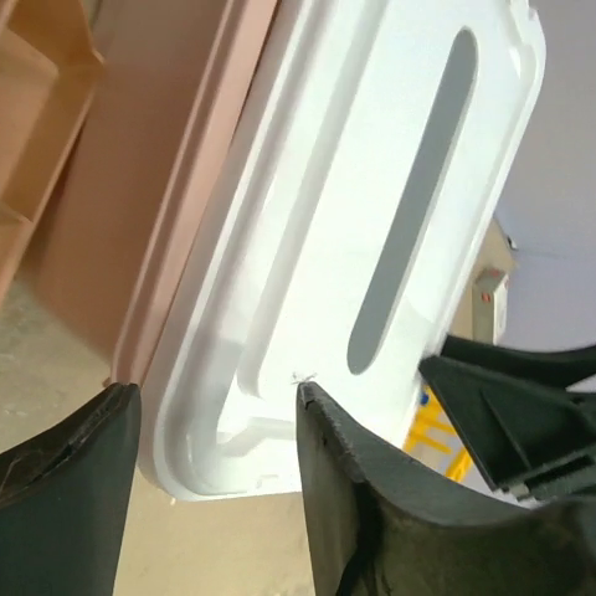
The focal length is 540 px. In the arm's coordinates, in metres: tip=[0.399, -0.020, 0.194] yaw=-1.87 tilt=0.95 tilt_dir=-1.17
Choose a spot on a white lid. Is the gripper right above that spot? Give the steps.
White lid: at (319, 294)
Where the gripper would land: (140, 360)
Offset right in the image ≈ 0.074 m
Offset up in the image ≈ 0.010 m
Image right, in the arm's axes = (cos(yaw), sin(yaw)) = (cos(-1.87), sin(-1.87)) = (-0.295, -0.956)
Image up, in the arm's axes = (-sin(yaw), cos(yaw)) = (0.956, -0.295)
Move = offset right × image right + offset up × image up = 0.074 × (-0.295, -0.956) + 0.010 × (0.956, -0.295) = (-0.012, -0.074) m
Goal = tip + move = (0.399, -0.020) + (-0.012, -0.074) = (0.387, -0.094) m
Length of the move = √((-0.012)² + (-0.074)²) = 0.075 m
Lined up (within 0.02 m)? 0.075 ≥ 0.02, so no
